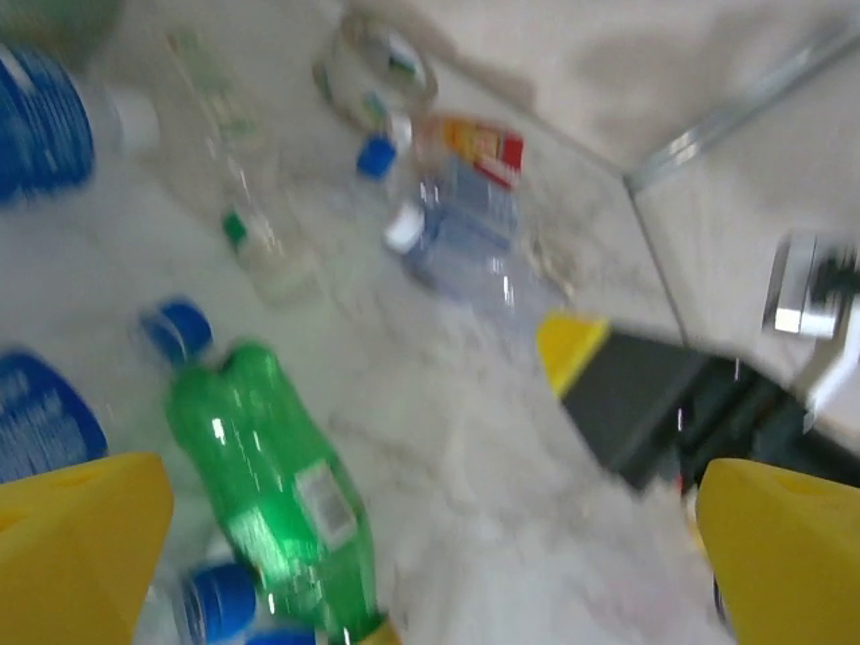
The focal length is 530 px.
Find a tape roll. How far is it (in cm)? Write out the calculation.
Position in the image: (371, 73)
Edges: (330, 43), (422, 112)
Span in pixels = √((422 - 330)² + (112 - 43)²) = 115 px
Physical span ≈ 9.1 cm
Depth = focal length × physical span / span in pixels = 530 × 9.1 / 115 = 41.9 cm
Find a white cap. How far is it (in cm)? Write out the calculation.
Position in the image: (136, 110)
Edges: (119, 121), (156, 113)
Span in pixels = √((156 - 119)² + (121 - 113)²) = 38 px
Physical span ≈ 1.9 cm
Depth = focal length × physical span / span in pixels = 530 × 1.9 / 38 = 26.5 cm
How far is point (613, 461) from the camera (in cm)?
18.7
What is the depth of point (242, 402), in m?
0.225
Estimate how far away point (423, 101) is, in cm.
45.2
